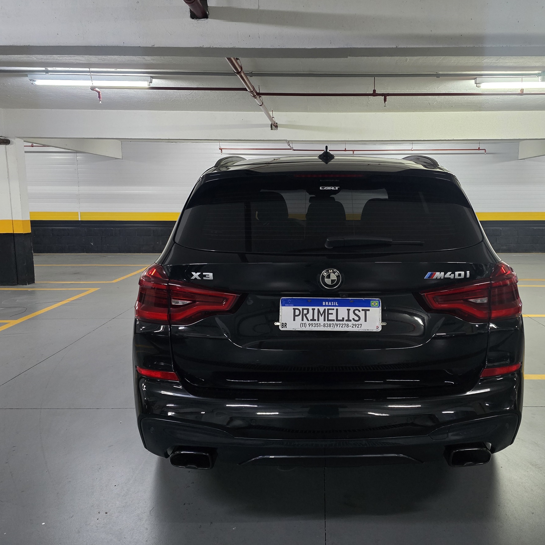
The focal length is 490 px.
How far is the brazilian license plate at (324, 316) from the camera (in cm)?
193.0
